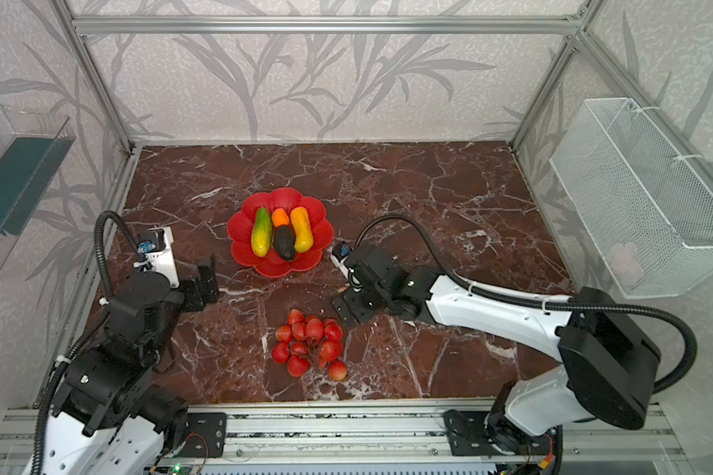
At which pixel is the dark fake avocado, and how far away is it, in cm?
(284, 238), 97.8 cm
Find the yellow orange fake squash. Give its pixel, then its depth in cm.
(304, 240), 98.0 cm
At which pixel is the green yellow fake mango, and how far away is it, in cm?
(261, 229), 100.5 cm
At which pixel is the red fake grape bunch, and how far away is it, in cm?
(305, 342), 84.0 cm
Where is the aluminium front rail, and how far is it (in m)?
(255, 431), 0.770 m
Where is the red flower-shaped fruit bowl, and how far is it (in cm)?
(239, 229), 101.4 cm
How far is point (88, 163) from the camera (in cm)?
108.2
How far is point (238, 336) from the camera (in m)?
0.873
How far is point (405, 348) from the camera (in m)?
0.864
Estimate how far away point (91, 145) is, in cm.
110.0
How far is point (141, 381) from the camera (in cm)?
49.8
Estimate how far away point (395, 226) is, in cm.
105.6
